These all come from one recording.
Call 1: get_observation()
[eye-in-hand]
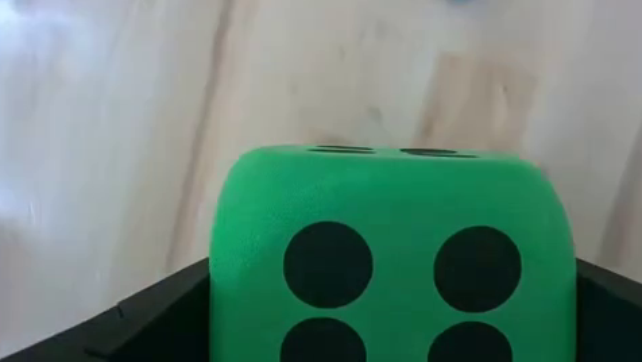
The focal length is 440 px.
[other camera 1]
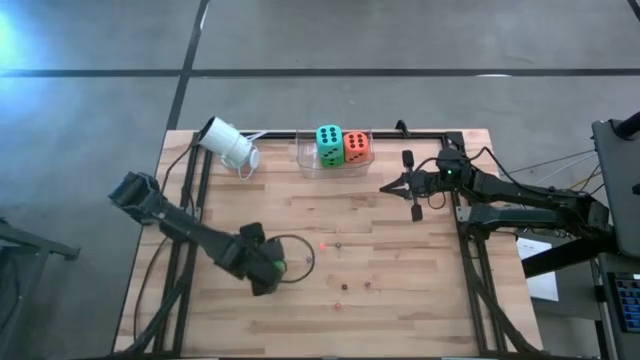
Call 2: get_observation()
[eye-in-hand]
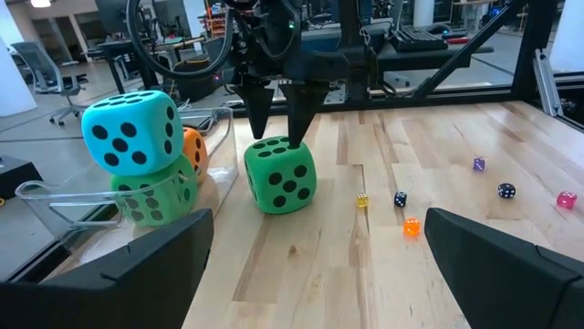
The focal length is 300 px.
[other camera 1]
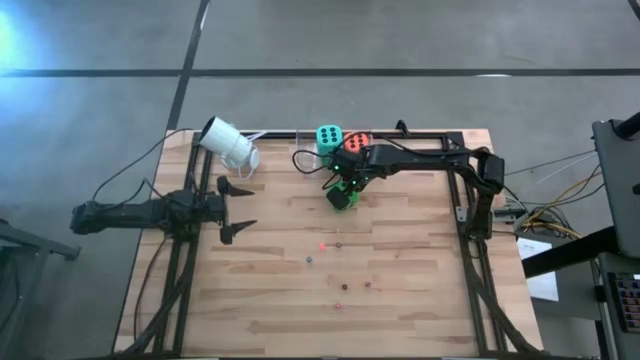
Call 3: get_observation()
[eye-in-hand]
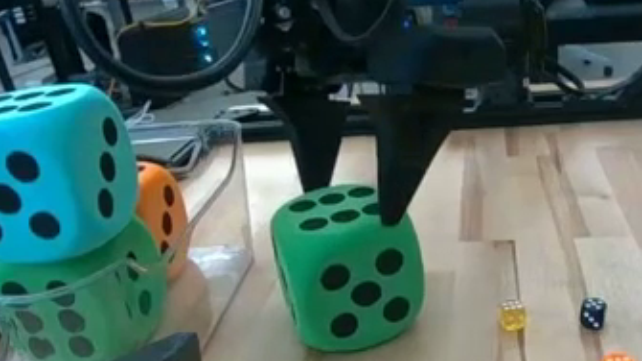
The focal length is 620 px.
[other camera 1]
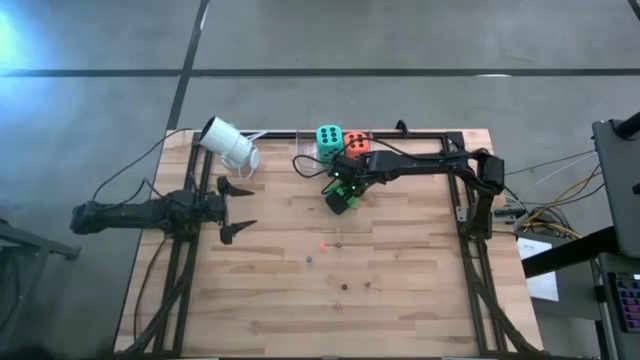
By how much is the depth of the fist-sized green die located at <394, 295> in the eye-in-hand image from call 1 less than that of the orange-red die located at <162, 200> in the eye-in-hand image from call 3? 381 mm
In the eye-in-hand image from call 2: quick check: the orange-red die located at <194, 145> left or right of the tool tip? left
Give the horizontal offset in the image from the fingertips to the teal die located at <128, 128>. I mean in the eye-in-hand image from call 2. left: 185 mm
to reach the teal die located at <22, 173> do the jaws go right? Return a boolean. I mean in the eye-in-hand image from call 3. false
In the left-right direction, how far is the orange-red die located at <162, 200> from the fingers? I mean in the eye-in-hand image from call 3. left: 168 mm
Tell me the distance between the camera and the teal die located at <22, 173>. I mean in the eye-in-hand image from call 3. 309 mm
